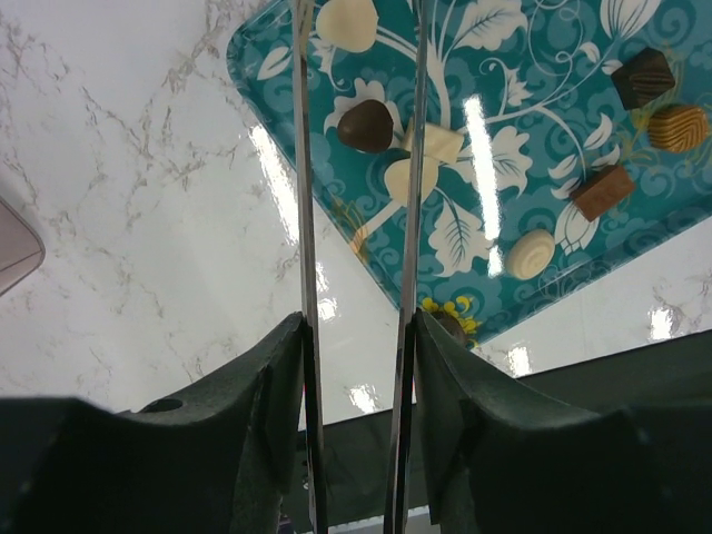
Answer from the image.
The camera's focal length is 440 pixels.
how wide the dark blob seen at [364, 130] is (inches)? -> 1.2 in.
How far away from the viewer does the dark blob seen at [364, 130] sit (inches)? -> 10.3 in.
Tell me how far it is between the chocolate seen at [643, 78] and the dark blob seen at [364, 130]. I need it in inches. -> 6.7 in.
How far from the camera would you say the teal tray is (inches)? -> 10.5 in.
